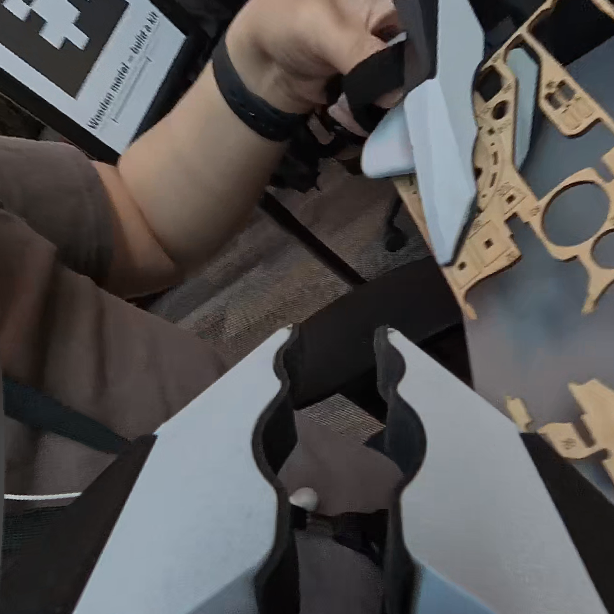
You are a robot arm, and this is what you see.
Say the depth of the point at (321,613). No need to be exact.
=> 19 centimeters.
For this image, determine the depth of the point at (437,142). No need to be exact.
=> 19 centimeters.
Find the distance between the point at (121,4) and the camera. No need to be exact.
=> 71 centimeters.
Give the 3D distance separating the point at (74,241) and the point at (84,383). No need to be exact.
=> 14 centimeters.
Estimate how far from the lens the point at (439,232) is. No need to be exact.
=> 20 centimeters.
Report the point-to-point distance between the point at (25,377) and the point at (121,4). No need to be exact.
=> 62 centimeters.
